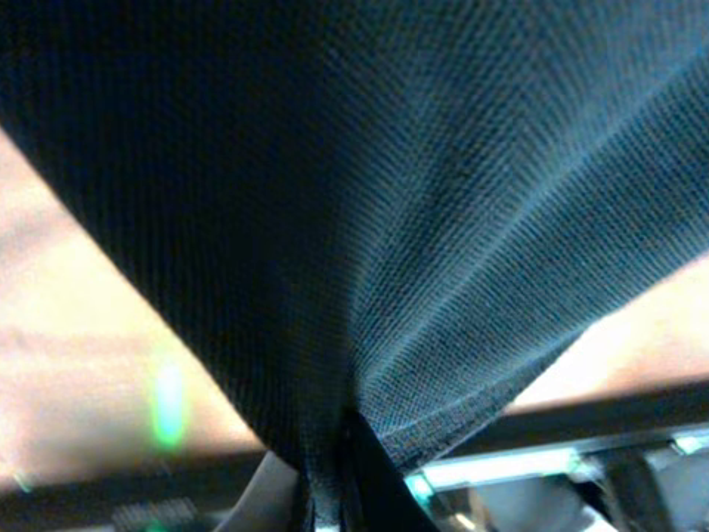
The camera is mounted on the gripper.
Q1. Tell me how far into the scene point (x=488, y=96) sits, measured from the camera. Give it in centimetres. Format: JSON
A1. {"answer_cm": 6.8}

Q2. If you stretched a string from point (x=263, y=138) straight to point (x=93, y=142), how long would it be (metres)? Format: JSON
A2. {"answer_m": 0.022}

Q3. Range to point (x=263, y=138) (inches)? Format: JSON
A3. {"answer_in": 2.6}

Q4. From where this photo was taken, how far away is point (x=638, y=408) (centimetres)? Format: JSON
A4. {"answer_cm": 23.8}

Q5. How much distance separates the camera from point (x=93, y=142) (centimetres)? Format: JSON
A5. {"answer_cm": 6.0}

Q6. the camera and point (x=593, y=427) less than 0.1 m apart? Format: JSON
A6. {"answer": false}

